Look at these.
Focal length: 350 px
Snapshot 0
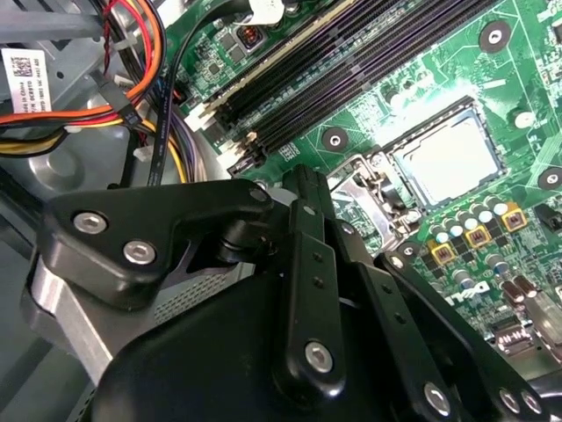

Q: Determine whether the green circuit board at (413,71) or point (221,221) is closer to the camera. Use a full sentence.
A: Out of the green circuit board at (413,71) and point (221,221), closest to the camera is point (221,221).
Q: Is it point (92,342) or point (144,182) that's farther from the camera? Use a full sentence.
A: Measured from the camera, the farther of point (92,342) and point (144,182) is point (144,182).
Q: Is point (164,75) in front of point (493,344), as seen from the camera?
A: Yep.
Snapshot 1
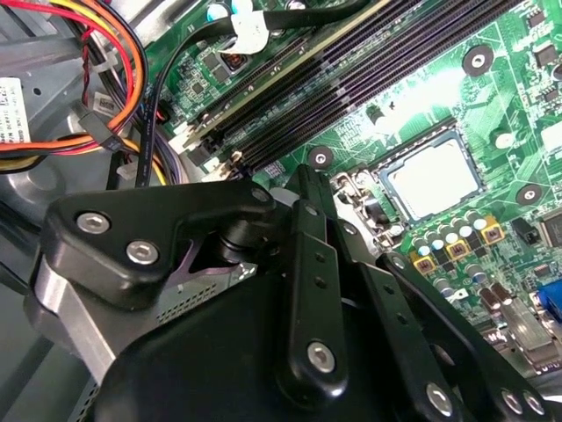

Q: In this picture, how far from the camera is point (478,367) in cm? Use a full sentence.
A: In camera coordinates, point (478,367) has a depth of 8.5 centimeters.
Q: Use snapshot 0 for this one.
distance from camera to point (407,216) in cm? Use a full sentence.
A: Point (407,216) has a depth from the camera of 17.7 centimeters.
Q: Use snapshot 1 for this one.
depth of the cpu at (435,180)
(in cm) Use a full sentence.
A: The cpu at (435,180) has a depth from the camera of 16.3 centimeters.
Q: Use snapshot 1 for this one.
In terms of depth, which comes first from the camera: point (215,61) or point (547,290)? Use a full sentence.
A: The nearer to the camera, of point (215,61) and point (547,290), is point (215,61).
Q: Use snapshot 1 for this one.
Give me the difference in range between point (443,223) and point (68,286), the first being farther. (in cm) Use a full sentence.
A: Along the depth axis, point (443,223) lies beyond point (68,286) by 11.0 centimeters.
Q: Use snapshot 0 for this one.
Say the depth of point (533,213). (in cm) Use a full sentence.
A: Seen from the camera, point (533,213) lies at a depth of 17.6 centimeters.
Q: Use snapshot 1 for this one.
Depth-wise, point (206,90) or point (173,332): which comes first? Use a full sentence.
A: Looking at point (206,90) and point (173,332), the camera sits closer to point (173,332).
